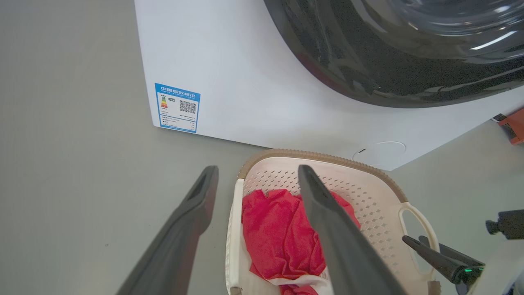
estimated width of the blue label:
2.9 inches
